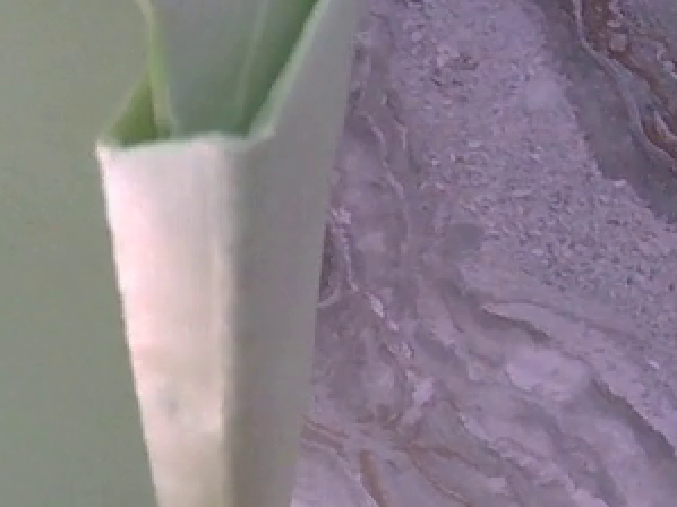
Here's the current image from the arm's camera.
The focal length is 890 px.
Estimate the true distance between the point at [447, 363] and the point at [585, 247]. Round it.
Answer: 0.06 m
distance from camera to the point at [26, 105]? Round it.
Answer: 0.10 m
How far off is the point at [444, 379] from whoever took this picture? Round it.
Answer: 0.29 m
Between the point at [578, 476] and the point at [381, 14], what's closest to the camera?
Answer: the point at [578, 476]
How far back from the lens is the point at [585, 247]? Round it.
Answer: 0.29 m
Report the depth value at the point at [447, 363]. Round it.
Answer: 0.29 m
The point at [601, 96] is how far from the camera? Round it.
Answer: 0.31 m
